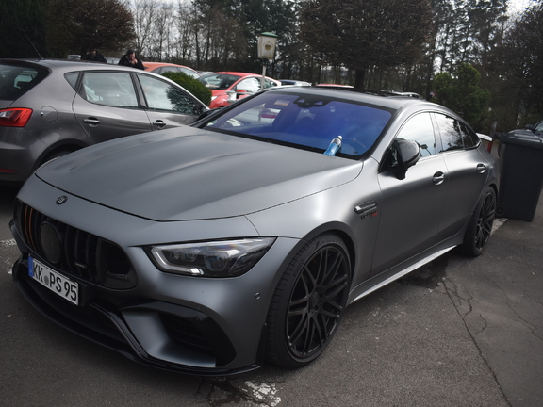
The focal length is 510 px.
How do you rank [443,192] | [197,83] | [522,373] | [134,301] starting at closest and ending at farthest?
[134,301] → [522,373] → [443,192] → [197,83]

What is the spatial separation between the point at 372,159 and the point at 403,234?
0.59m

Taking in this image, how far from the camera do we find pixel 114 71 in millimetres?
5644

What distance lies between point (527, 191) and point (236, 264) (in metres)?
5.66

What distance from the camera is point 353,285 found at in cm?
308

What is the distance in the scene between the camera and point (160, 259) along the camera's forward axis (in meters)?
2.21

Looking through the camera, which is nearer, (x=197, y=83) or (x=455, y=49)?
(x=197, y=83)

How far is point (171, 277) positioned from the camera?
2.20 m

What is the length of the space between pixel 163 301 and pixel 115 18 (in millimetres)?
13519

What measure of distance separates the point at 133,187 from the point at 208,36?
41985mm

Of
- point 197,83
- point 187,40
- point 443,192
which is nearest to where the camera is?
point 443,192

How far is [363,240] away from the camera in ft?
9.85

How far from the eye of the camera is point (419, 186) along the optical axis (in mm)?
3560

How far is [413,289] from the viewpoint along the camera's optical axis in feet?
13.4

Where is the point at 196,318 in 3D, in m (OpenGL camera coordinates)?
(-0.32, -0.50, -2.19)

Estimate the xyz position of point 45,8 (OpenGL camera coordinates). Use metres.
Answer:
(-8.49, 7.36, -19.17)

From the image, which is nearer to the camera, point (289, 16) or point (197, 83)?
point (197, 83)

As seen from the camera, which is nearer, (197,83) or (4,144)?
(4,144)

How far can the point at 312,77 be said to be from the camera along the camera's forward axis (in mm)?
45880

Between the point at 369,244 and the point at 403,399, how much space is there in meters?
0.90

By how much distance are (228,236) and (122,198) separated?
0.59 m

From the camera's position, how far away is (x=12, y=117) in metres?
4.61

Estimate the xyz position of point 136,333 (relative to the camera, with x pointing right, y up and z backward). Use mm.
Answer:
(-592, -567, -2233)
